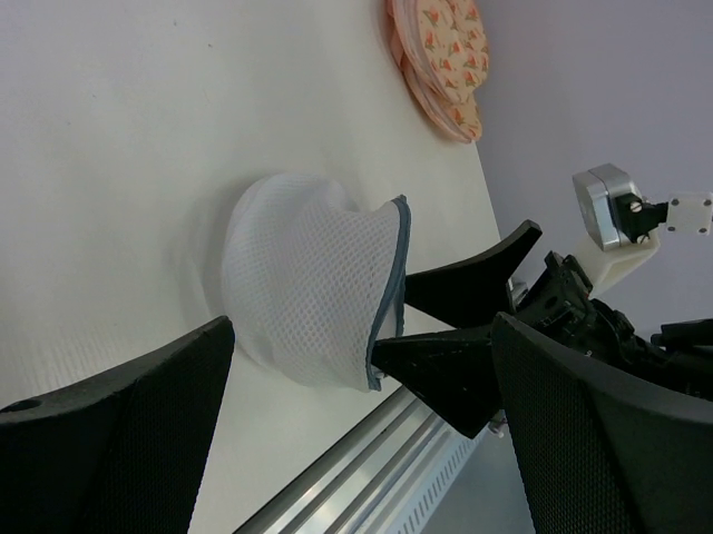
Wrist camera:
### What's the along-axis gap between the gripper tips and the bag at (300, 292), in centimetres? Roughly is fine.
Around 8 centimetres.

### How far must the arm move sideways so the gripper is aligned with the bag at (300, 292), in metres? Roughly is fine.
0.04 metres left.

